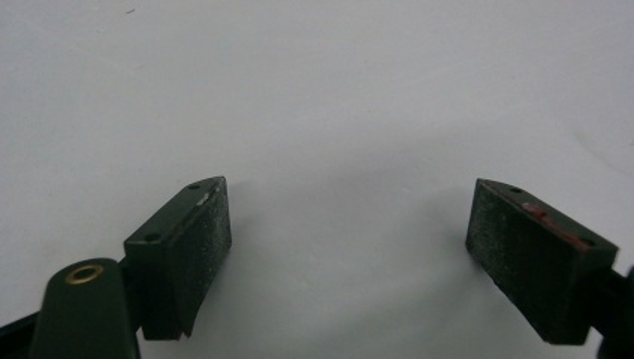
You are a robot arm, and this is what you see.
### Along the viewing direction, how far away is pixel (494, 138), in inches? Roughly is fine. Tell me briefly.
Seen from the camera, pixel (494, 138) lies at a depth of 5 inches.

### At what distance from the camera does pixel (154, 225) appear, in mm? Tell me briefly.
In camera coordinates, pixel (154, 225) has a depth of 67 millimeters.

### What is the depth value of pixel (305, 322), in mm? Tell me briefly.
The estimated depth of pixel (305, 322) from the camera is 98 millimeters.

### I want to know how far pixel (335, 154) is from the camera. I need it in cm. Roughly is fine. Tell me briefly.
The range from the camera to pixel (335, 154) is 12 centimeters.

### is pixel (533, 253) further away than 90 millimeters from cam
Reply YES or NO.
NO

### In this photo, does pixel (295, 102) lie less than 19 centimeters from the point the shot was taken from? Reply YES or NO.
YES

